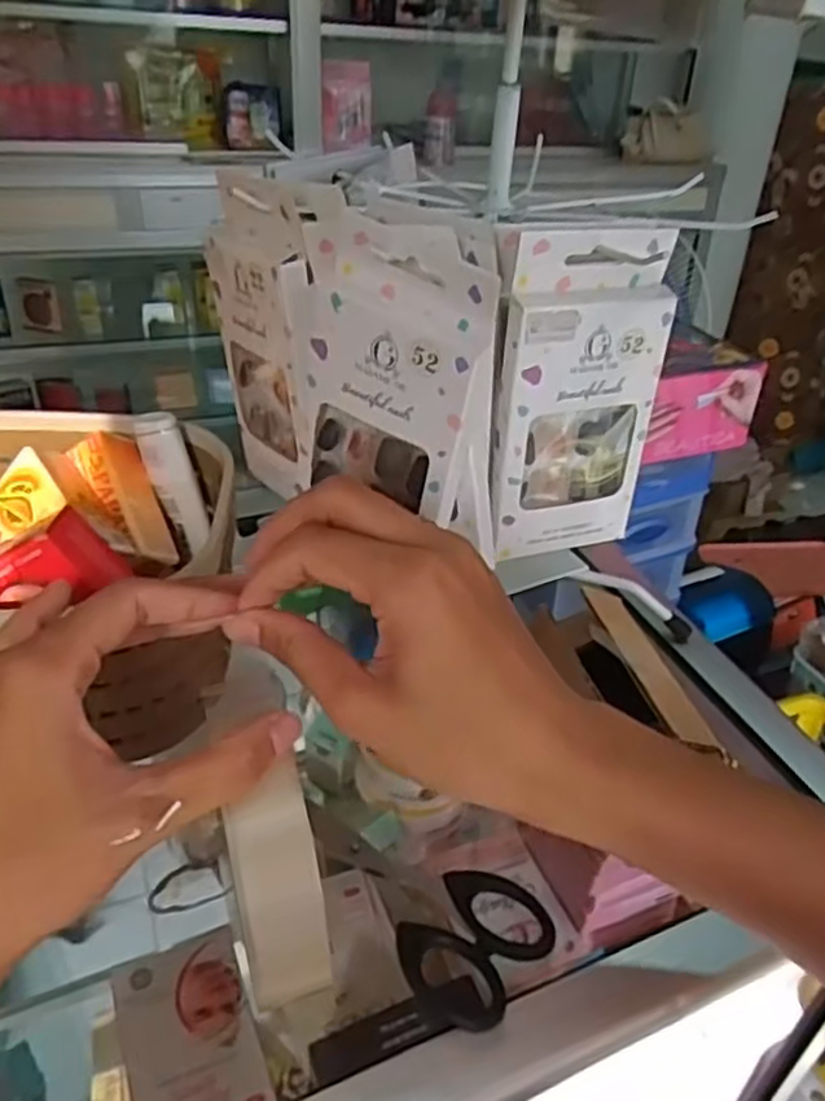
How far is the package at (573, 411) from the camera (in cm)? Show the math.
Opposite edges: (590, 226), (579, 547)
Physical span ~ 13.6 cm
Apparent span = sqrt((590 - 579)**2 + (547 - 226)**2) = 321 px
Focal length ~ 840 px
Depth = focal length * physical span / apparent span = 840 * 13.6 / 321 = 35.6 cm
